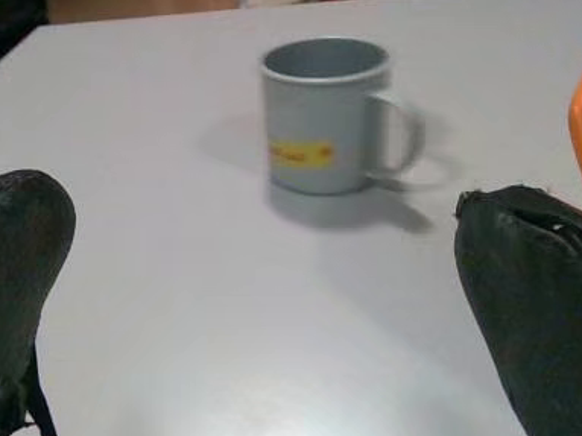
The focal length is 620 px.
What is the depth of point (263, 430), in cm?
24.3
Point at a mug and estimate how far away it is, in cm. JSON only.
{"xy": [328, 116], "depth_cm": 34.8}
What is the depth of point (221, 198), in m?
0.391
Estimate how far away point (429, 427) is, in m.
0.233
